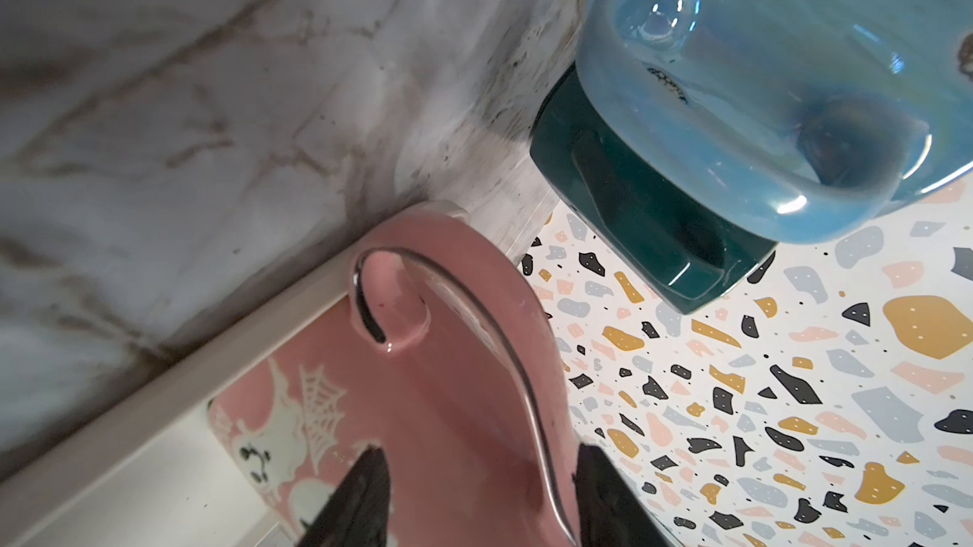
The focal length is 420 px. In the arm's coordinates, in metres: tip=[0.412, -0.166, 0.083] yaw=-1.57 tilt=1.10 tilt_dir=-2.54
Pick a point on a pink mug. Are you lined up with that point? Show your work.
Pink mug: at (422, 371)
Spot straight below the gripper: (271, 251)
Gap right in the picture ≈ 0.004 m
Gap up in the picture ≈ -0.020 m
Picture right, in the arm's axes = (cos(yaw), sin(yaw)) = (cos(-1.57), sin(-1.57)) = (0.001, -1.000)
Picture up, in the arm's axes = (-sin(yaw), cos(yaw)) = (1.000, 0.001)
Move = gap right × picture right + gap up × picture up = 0.004 × (0.001, -1.000) + (-0.020) × (1.000, 0.001) = (-0.020, -0.004) m
New position = tip + move = (0.412, -0.166) + (-0.020, -0.004) = (0.392, -0.170) m
Distance to move = √((-0.020)² + (-0.004)²) = 0.02040 m
Lined up (within 0.02 m)? 0.02040 ≥ 0.02, so no
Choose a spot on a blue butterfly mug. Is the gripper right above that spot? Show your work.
Blue butterfly mug: at (835, 4)
Spot straight below the gripper: (271, 251)
Gap right in the picture ≈ 0.136 m
Gap up in the picture ≈ 0.021 m
Picture right, in the arm's axes = (cos(yaw), sin(yaw)) = (cos(-1.57), sin(-1.57)) = (0.001, -1.000)
Picture up, in the arm's axes = (-sin(yaw), cos(yaw)) = (1.000, 0.001)
Move = gap right × picture right + gap up × picture up = 0.136 × (0.001, -1.000) + 0.021 × (1.000, 0.001) = (0.021, -0.136) m
New position = tip + move = (0.412, -0.166) + (0.021, -0.136) = (0.433, -0.302) m
Distance to move = √(0.021² + (-0.136)²) = 0.138 m
Lined up (within 0.02 m)? 0.138 ≥ 0.02, so no
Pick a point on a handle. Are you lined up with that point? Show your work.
Handle: at (422, 239)
Spot straight below the gripper: (271, 251)
Gap right in the picture ≈ 0.027 m
Gap up in the picture ≈ 0.010 m
Picture right, in the arm's axes = (cos(yaw), sin(yaw)) = (cos(-1.57), sin(-1.57)) = (0.001, -1.000)
Picture up, in the arm's axes = (-sin(yaw), cos(yaw)) = (1.000, 0.001)
Move = gap right × picture right + gap up × picture up = 0.027 × (0.001, -1.000) + 0.010 × (1.000, 0.001) = (0.010, -0.027) m
New position = tip + move = (0.412, -0.166) + (0.010, -0.027) = (0.422, -0.193) m
Distance to move = √(0.010² + (-0.027)²) = 0.029 m
Lined up (within 0.02 m)? 0.029 ≥ 0.02, so no
